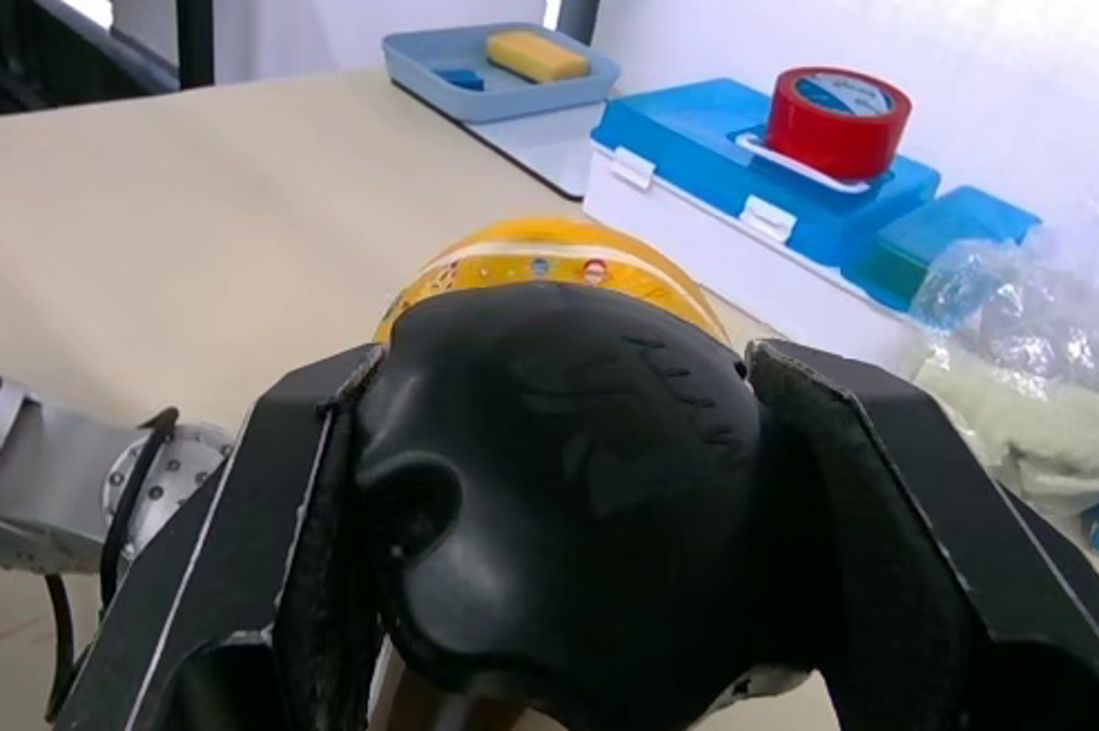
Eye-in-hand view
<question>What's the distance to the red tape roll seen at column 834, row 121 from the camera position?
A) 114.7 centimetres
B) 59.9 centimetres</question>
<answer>B</answer>
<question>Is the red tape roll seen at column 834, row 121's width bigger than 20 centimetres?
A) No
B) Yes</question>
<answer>A</answer>
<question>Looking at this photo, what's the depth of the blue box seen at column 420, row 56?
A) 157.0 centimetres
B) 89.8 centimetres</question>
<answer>B</answer>
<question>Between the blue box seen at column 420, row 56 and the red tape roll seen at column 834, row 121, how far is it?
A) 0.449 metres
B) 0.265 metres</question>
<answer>A</answer>
